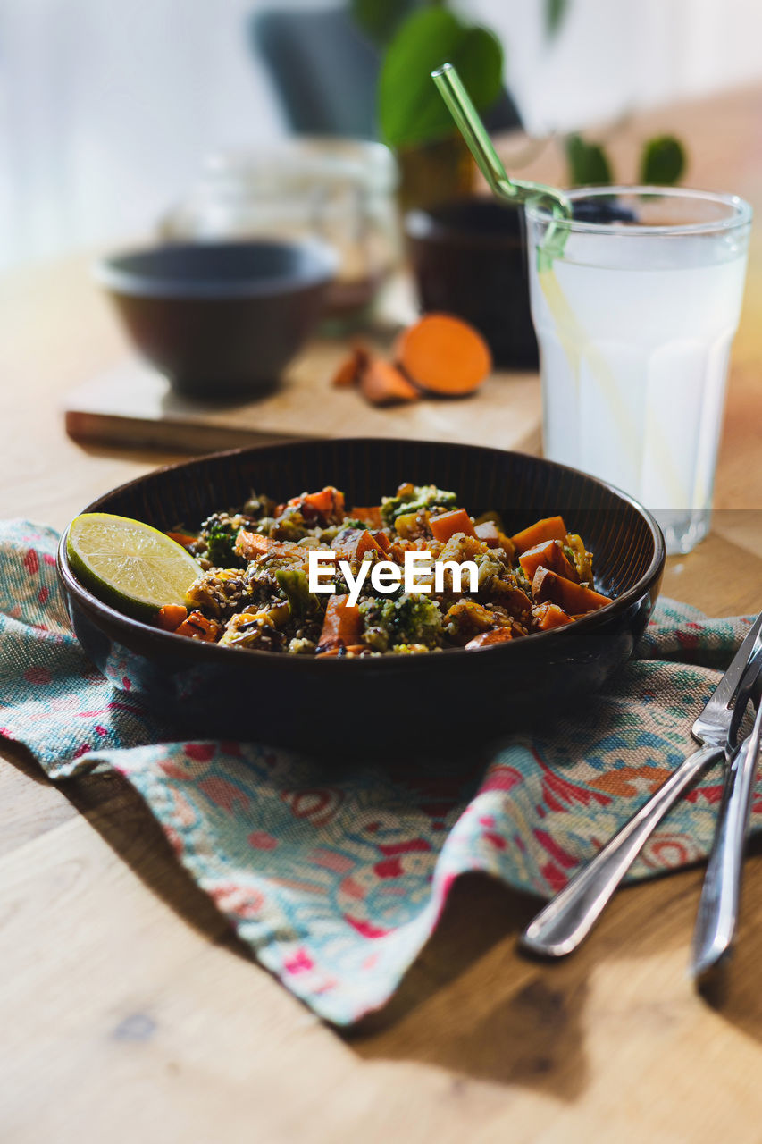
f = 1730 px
**Question:** What is the distance between the camera and the glass jar at column 304, row 206?
**Answer:** Approximately 97.4 centimetres

**Question:** How wide is the green glass straw at column 493, row 160, so I know how far to open the claw?
**Answer:** Approximately 0.8 centimetres

**Question:** Could you tell me the width of the glass jar at column 304, row 206?
**Answer:** Approximately 10.2 centimetres

**Question:** Please, the length of the lime wedge at column 129, row 563?
**Answer:** Approximately 4.3 centimetres

